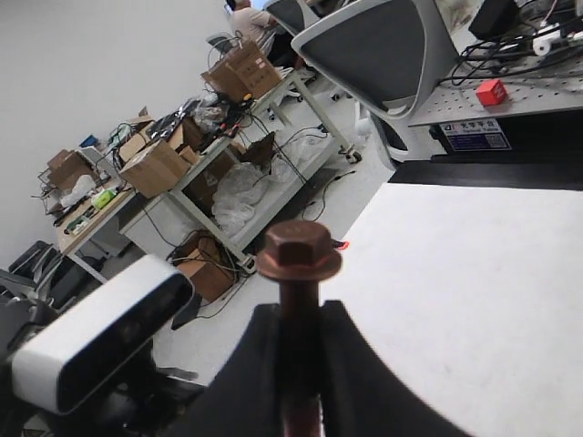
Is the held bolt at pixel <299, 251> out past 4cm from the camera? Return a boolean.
True
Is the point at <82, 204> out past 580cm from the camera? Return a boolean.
False
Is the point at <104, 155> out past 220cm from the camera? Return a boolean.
True
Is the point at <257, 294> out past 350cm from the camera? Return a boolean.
False
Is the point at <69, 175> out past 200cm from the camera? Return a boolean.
True
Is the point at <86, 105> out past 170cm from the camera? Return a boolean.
True
